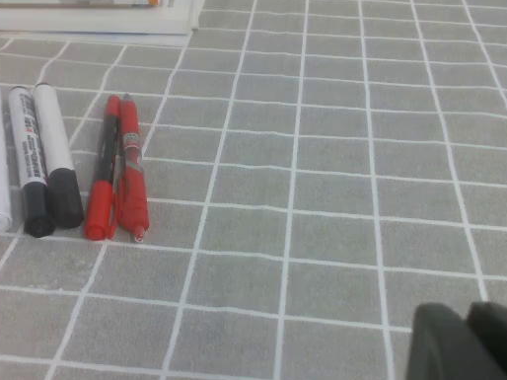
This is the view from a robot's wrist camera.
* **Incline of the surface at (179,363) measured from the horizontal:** 0°
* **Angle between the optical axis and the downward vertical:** 52°
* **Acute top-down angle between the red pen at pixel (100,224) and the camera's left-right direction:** 85°
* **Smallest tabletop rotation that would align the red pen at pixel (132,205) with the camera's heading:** 13°
